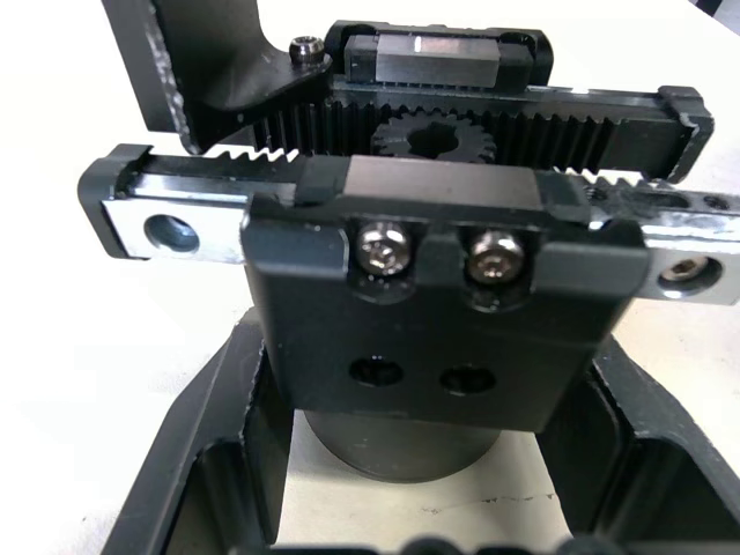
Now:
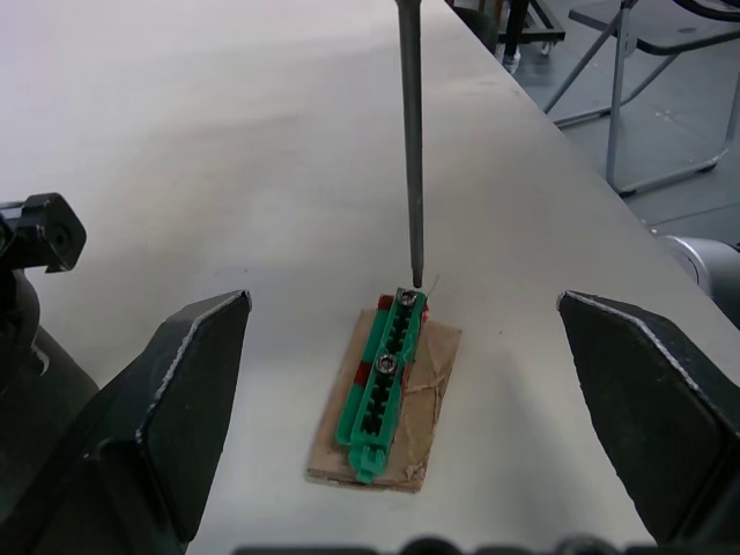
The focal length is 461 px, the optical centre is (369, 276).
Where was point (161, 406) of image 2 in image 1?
on the gripper
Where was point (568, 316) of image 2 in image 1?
on the gripper
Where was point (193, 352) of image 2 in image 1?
on the gripper
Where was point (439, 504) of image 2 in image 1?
out of view
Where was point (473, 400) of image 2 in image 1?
out of view
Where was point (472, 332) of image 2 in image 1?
out of view
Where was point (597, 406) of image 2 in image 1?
on the gripper
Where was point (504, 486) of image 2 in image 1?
out of view
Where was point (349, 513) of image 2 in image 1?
out of view
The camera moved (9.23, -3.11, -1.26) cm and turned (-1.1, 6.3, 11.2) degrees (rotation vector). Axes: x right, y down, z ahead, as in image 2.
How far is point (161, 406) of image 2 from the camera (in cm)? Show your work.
Same point in image 1: it moves with the camera, so can't triangulate
Estimated depth ≈ 6.1 cm
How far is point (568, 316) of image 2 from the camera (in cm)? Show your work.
Same point in image 1: it moves with the camera, so can't triangulate
Estimated depth ≈ 9.8 cm
